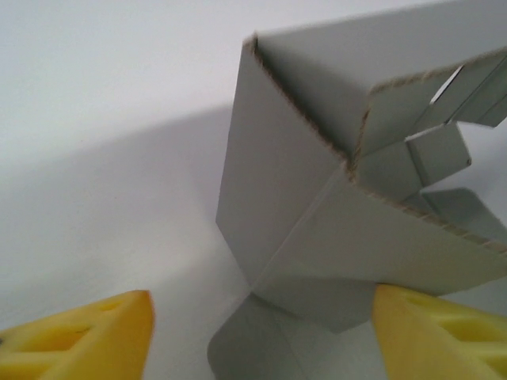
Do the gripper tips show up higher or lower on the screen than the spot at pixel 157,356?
higher
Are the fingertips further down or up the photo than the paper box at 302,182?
down
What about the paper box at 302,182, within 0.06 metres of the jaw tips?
yes
